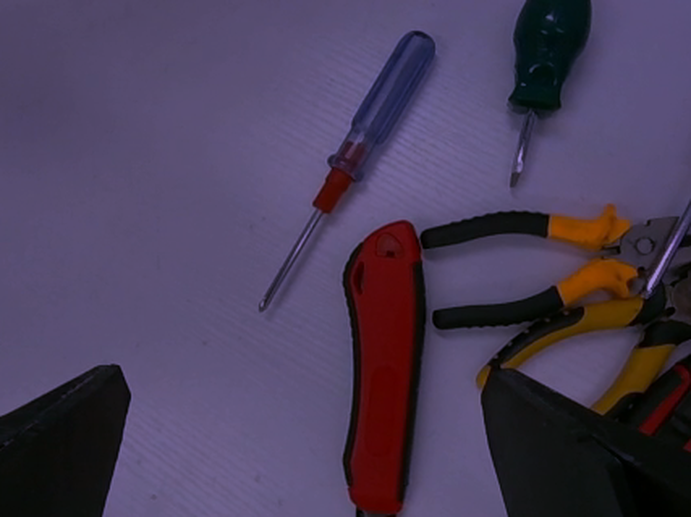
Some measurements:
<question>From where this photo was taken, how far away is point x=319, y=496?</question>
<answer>Around 31.9 cm</answer>
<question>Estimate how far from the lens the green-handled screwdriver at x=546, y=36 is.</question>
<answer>Around 30.4 cm</answer>
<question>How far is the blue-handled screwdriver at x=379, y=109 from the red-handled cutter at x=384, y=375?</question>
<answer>Around 13.2 cm</answer>
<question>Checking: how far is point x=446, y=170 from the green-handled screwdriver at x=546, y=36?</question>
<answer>Around 7.6 cm</answer>
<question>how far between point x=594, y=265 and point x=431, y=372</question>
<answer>Around 9.1 cm</answer>
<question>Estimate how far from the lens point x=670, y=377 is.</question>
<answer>Around 29.2 cm</answer>
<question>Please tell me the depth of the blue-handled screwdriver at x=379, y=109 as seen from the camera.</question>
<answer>Around 32.3 cm</answer>
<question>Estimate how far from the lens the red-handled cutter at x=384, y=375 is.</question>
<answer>Around 30.5 cm</answer>
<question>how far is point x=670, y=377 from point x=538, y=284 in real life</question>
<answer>Around 7.1 cm</answer>
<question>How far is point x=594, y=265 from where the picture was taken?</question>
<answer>Around 30.3 cm</answer>
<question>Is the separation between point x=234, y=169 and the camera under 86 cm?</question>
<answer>Yes</answer>
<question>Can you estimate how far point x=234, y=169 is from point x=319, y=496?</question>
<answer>Around 17.9 cm</answer>
